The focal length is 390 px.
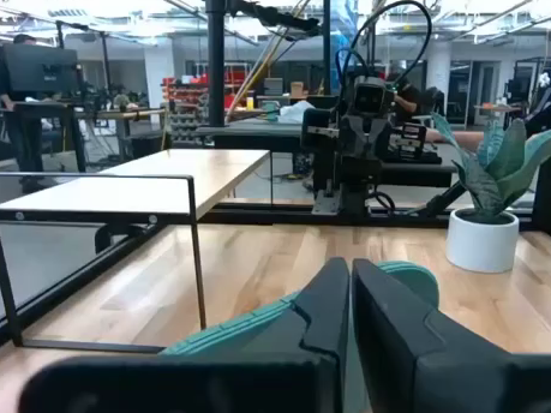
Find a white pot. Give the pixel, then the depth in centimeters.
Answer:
(481, 240), 44.0 centimeters

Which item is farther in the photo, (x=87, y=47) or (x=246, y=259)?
(x=87, y=47)

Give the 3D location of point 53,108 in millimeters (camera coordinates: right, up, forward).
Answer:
(-1908, 846, 3546)

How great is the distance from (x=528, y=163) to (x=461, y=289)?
209 millimetres

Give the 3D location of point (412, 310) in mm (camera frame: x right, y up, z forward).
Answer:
(26, -20, 71)

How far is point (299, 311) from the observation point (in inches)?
2.84

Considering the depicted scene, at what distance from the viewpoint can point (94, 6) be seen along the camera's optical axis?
12.872 feet

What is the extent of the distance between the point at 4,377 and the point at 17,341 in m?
0.046

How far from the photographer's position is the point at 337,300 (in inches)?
3.01

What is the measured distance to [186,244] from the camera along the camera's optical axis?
0.534 m

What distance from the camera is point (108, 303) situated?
0.418 m

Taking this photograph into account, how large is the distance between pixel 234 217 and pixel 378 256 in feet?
0.791

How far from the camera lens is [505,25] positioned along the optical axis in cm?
312.3

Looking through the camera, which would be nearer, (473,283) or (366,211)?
(473,283)

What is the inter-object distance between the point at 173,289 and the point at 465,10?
363.8 centimetres

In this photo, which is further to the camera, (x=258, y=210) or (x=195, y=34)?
(x=195, y=34)

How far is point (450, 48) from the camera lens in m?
3.322

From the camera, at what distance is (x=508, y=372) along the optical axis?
0.109 ft
